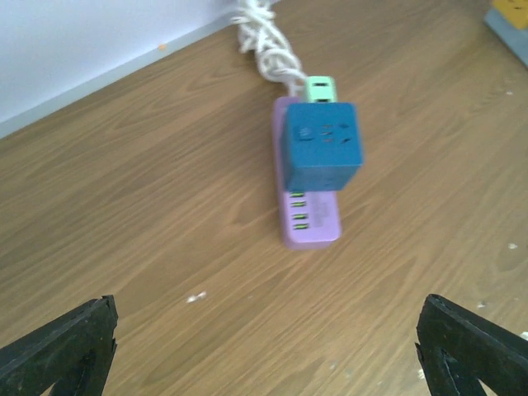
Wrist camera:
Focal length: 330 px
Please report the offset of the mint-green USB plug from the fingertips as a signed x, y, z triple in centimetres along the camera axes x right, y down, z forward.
5.2, -13.9, 20.2
